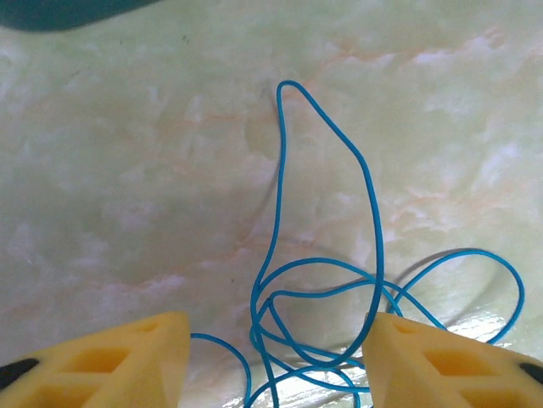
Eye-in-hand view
Distance of the surface at [94, 58] from the lens? Roughly is fine. 15 centimetres, roughly.
camera to the surface at [499, 287] distance pls
Roughly is fine. 14 centimetres from the camera.
camera to the surface at [311, 259] distance pls
Roughly is fine. Approximately 14 centimetres.
Depth reading at the surface at [500, 88]? Roughly is fine. Estimated at 15 centimetres.
The surface at [453, 226] is how far from the camera? Roughly is fine. Maybe 14 centimetres.
How much distance lies between the surface at [311, 259] and the surface at [499, 287], point to point? Roughly is fine. They're about 8 centimetres apart.
What depth does the camera see the surface at [384, 180] at? Roughly is fine. It's roughly 14 centimetres from the lens.
